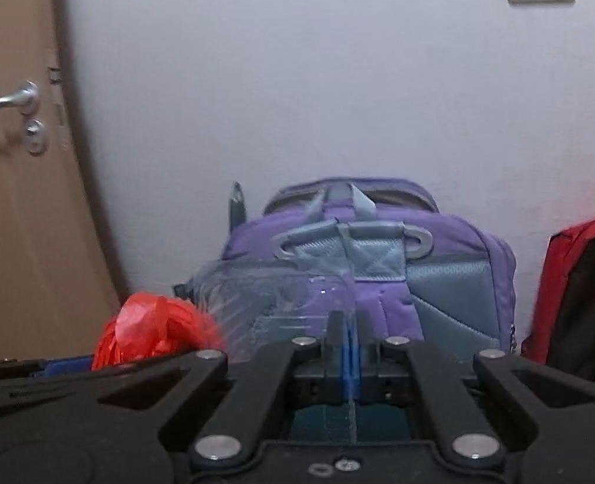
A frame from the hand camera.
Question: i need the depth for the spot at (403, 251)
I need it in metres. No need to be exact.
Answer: It's about 0.38 m away.

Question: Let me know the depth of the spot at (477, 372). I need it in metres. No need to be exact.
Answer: Depth: 0.08 m.

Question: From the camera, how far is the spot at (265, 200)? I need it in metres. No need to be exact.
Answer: 0.62 m or so.

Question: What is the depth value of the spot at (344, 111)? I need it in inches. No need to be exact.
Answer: About 21 in.

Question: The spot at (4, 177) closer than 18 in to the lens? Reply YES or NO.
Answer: NO

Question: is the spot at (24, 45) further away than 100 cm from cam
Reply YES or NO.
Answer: NO

